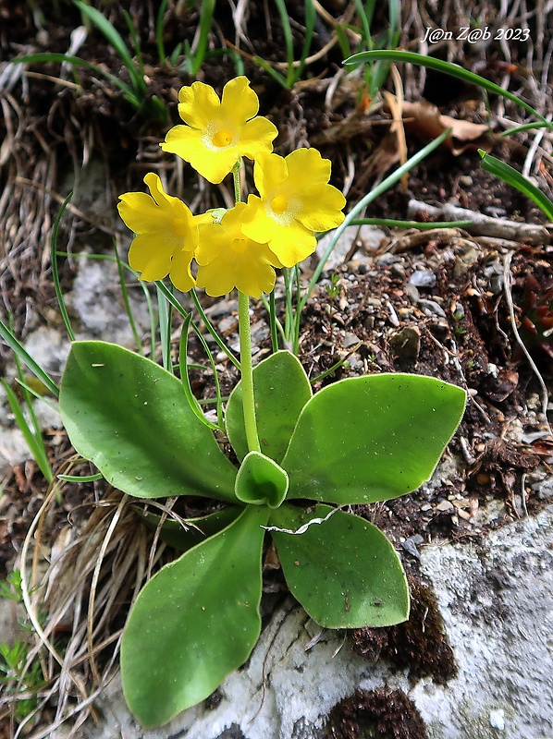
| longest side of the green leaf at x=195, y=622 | 64 millimeters |
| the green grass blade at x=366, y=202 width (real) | 3 millimeters |
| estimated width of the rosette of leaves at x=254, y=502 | 112 millimeters |
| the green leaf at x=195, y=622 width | 32 millimeters |
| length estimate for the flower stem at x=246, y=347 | 75 millimeters |
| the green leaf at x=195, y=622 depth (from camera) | 187 millimeters |
